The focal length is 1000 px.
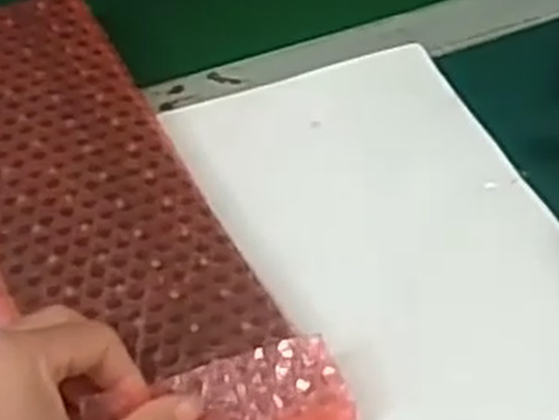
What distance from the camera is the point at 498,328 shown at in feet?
1.483

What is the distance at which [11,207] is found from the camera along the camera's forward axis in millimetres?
457

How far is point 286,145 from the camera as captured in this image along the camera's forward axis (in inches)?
20.13

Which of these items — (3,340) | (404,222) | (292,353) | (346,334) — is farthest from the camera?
(404,222)

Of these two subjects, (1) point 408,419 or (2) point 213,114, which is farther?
(2) point 213,114

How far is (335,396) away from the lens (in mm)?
401

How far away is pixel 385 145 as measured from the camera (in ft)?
1.710

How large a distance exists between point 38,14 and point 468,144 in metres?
0.237

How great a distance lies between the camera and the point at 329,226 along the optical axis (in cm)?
47.9

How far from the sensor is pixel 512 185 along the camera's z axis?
1.662ft

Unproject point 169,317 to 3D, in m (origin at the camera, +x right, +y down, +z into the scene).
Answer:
(-0.046, 0.045, 0.423)

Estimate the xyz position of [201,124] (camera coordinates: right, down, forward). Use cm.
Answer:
(-3.9, -4.3, 51.2)

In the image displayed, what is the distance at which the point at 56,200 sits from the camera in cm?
45.9

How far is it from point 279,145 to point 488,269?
4.82 inches

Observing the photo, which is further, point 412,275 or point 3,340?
point 412,275

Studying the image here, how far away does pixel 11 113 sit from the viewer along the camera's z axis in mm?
494

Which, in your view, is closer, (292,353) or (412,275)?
(292,353)

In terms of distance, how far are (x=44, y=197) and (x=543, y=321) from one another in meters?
0.235

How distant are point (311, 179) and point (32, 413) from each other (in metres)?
0.206

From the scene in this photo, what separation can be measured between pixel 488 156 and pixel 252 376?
196 millimetres

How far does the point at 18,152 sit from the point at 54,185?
2.7cm

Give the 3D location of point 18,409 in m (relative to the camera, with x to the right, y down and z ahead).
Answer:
(-0.086, 0.066, 0.334)

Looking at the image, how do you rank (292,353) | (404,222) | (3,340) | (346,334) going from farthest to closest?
(404,222), (346,334), (292,353), (3,340)
